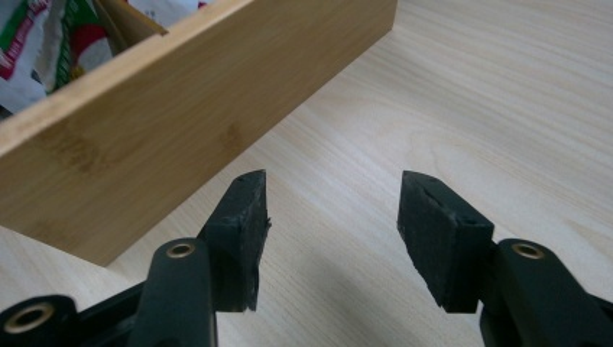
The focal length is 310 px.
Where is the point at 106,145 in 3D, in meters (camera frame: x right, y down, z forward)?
(-0.070, -0.010, 0.110)

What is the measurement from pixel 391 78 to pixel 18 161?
18.3 cm

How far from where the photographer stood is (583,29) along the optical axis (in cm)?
21.2

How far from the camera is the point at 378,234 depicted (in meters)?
0.146

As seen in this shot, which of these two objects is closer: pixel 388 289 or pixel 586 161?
pixel 388 289

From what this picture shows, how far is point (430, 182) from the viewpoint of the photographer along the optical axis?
9.0 centimetres

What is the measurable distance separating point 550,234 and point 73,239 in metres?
0.203

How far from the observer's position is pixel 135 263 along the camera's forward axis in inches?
5.70

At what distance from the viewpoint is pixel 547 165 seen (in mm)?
160

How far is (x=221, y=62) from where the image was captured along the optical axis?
0.418ft

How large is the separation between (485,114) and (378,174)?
7.5cm

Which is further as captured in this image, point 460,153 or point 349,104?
point 349,104

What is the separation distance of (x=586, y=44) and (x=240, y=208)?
0.836 feet

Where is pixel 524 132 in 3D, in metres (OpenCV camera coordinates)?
(0.120, -0.023, 0.171)

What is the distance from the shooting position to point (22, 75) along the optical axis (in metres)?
0.112

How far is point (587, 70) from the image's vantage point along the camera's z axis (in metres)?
0.192

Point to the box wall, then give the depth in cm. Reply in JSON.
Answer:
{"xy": [143, 136], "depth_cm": 12.0}

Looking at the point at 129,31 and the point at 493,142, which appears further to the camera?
the point at 493,142
